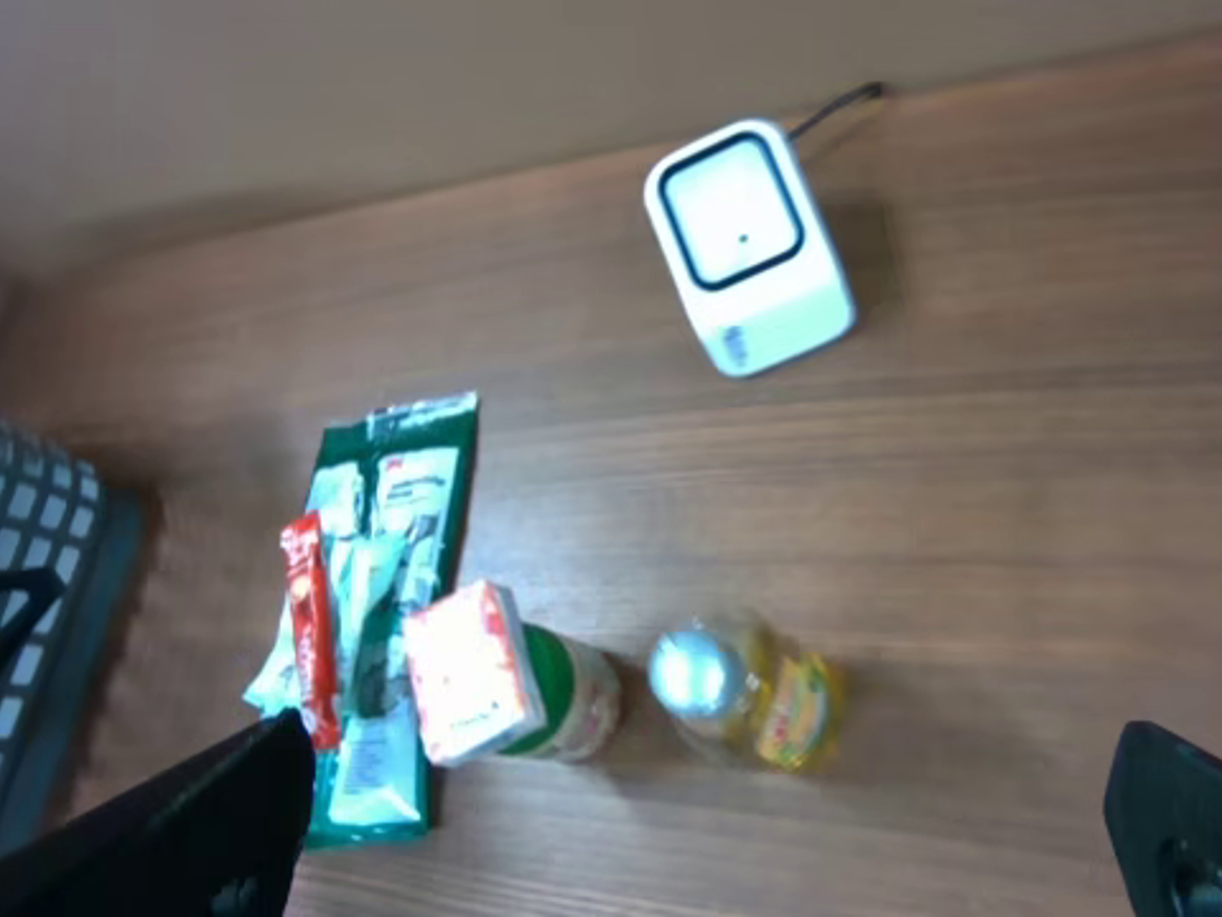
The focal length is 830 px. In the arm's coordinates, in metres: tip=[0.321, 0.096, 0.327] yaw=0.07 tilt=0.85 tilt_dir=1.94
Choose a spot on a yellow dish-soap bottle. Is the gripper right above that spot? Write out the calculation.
Yellow dish-soap bottle: pixel (749, 691)
Spot straight below the gripper: (934, 774)
Gap right in the picture ≈ -0.054 m
Gap up in the picture ≈ 0.028 m
Picture right, in the arm's axes = (cos(yaw), sin(yaw)) = (cos(0.07), sin(0.07)) = (0.998, 0.070)
Picture up, in the arm's axes = (-sin(yaw), cos(yaw)) = (-0.070, 0.998)
Move = gap right * picture right + gap up * picture up = -0.054 * (0.998, 0.070) + 0.028 * (-0.070, 0.998) = (-0.056, 0.024) m
New position = tip + move = (0.321, 0.096) + (-0.056, 0.024) = (0.265, 0.120) m
Distance to move = sqrt((-0.056)^2 + 0.024^2) = 0.061 m
Lined up (within 0.02 m)? 0.061 >= 0.02, so no
